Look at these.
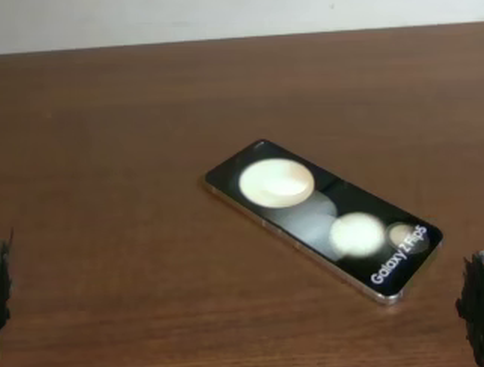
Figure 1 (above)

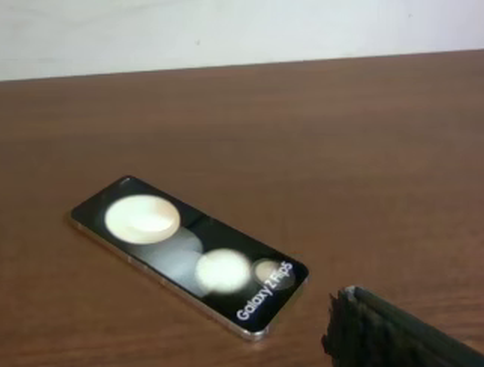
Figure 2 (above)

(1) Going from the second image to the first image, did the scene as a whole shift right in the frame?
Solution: Yes
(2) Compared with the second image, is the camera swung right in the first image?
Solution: No
